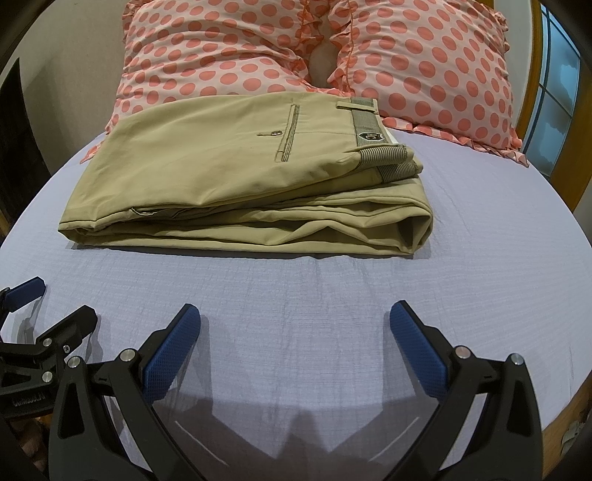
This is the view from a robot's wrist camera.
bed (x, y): (x=463, y=296)
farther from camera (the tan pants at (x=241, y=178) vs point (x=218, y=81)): Point (x=218, y=81)
